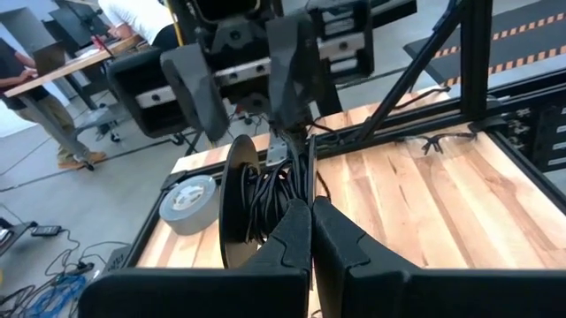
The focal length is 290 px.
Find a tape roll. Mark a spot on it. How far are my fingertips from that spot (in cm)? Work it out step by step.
Where the fingertips would meet: at (311, 211), depth ≈ 11.0 cm
Tape roll: at (189, 207), depth ≈ 59.4 cm
Forward = object depth − fingertip depth = 59.4 − 11.0 = 48.4 cm
Right of the fingertips ≈ -20.8 cm
Down from the fingertips ≈ 7.5 cm
Total distance = √(forward² + right² + down²) = √(48.4² + (-20.8)² + 7.5²) = 53.2 cm
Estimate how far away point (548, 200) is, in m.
0.398
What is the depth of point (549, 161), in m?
0.605
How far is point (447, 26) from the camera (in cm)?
47.6
